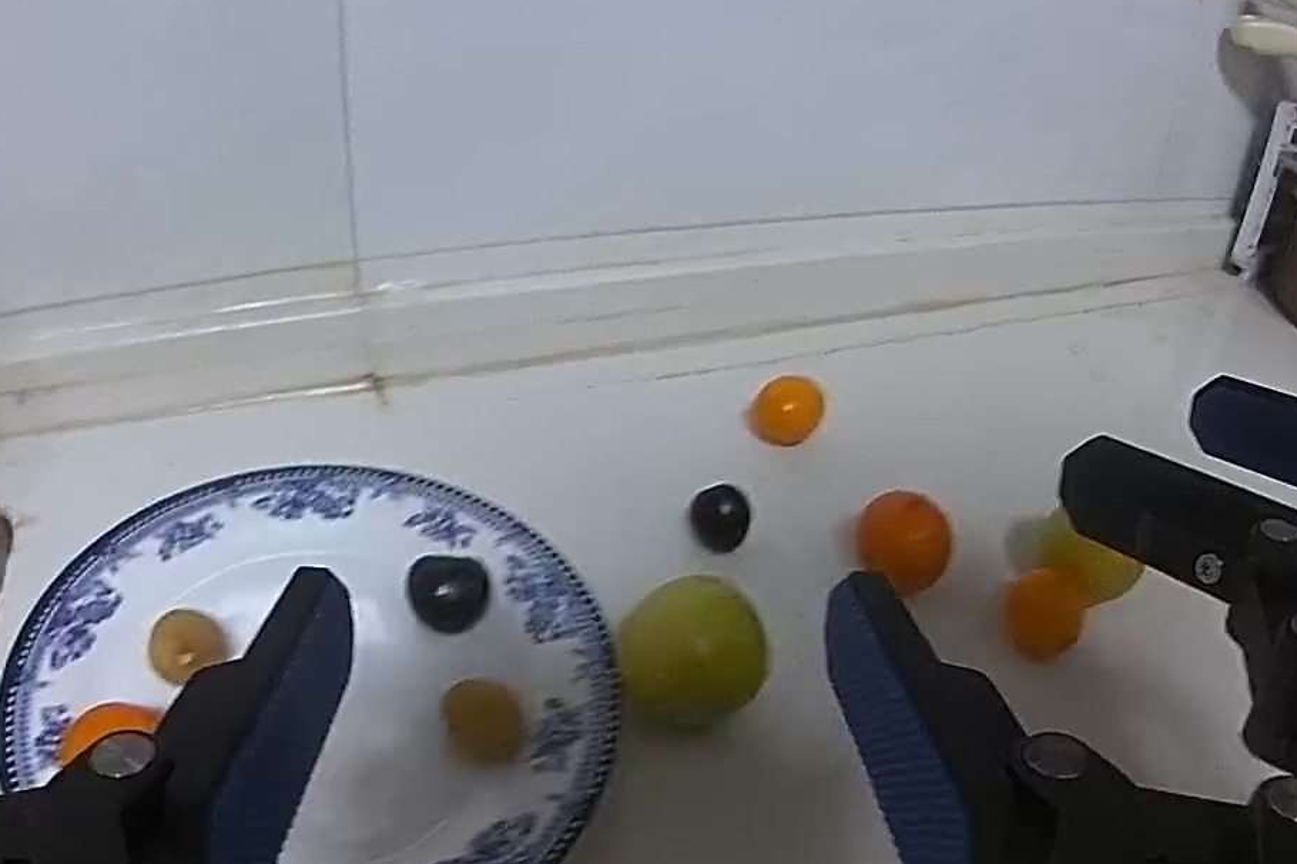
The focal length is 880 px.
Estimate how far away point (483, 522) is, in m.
0.339
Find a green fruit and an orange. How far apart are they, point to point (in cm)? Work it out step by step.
Green fruit: pixel (689, 648), depth ≈ 25.6 cm
Orange: pixel (902, 538), depth ≈ 31.2 cm
Difference across the image ≈ 9.1 cm
Depth difference = 31.2 - 25.6 = 5.6 cm
Straight-line distance = sqrt(difference across the image^2 + depth difference^2) = sqrt(9.1^2 + 5.6^2) = 10.7 cm
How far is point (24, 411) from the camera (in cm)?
37.8
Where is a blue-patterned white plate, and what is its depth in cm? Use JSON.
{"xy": [412, 847], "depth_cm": 22.7}
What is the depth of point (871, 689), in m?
0.099
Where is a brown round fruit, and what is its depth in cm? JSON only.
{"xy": [183, 640], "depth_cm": 26.3}
